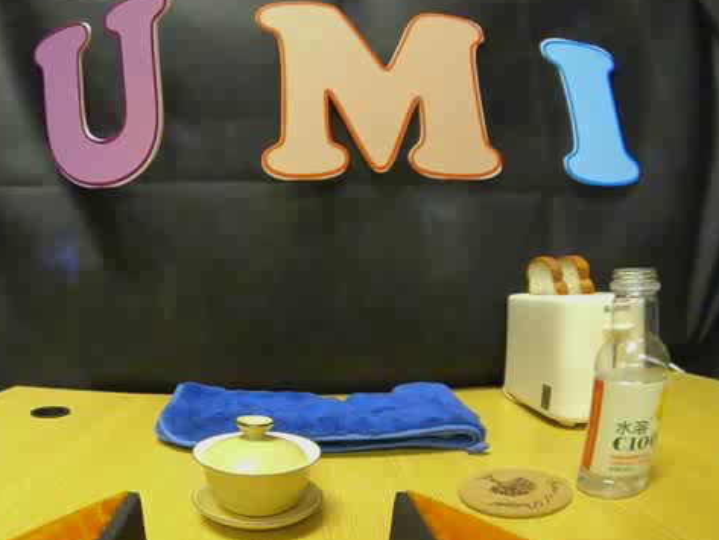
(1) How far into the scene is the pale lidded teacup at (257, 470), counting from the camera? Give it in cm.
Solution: Around 27.1cm.
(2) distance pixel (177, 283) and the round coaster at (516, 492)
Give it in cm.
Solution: Around 53.1cm.
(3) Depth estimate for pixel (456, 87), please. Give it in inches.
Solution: Around 26.2in.
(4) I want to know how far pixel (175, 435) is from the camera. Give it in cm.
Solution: Around 43.0cm.
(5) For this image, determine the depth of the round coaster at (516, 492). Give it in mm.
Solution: Around 332mm.
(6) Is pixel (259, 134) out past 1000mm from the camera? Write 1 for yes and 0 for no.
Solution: 0
